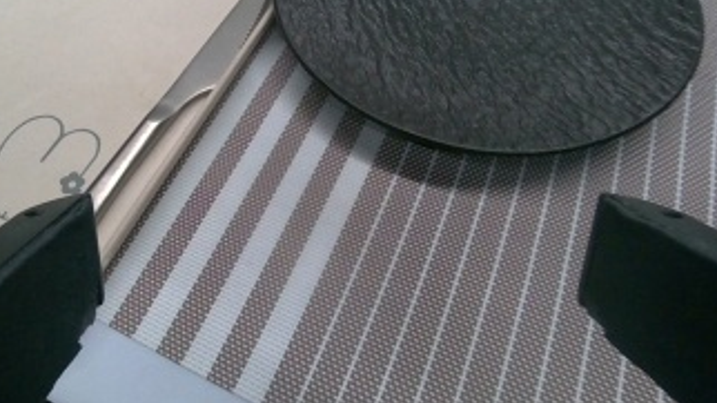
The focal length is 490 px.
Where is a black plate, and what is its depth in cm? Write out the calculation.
Location: (499, 27)
Endpoints: (286, 33), (702, 33)
Apparent span = 702 - 286 = 416 px
True span ~ 19.8 cm
Depth = focal length * true span / apparent span = 490 * 19.8 / 416 = 23.3 cm
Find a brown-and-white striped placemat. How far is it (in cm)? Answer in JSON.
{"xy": [344, 270], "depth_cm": 20.2}
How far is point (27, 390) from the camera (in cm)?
6.8
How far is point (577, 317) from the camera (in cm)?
18.9
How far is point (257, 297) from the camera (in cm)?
19.7
